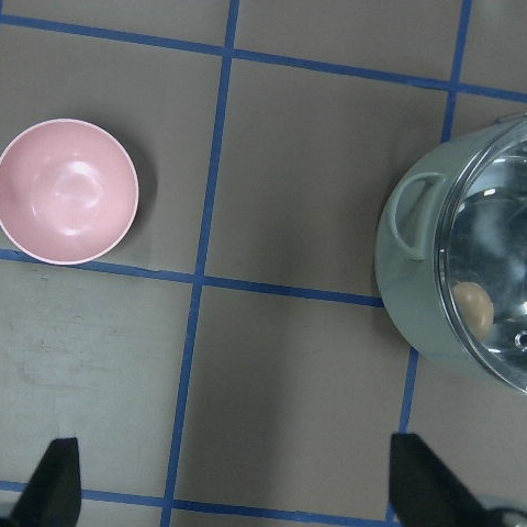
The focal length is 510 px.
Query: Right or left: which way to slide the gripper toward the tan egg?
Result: right
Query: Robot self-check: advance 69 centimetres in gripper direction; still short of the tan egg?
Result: no
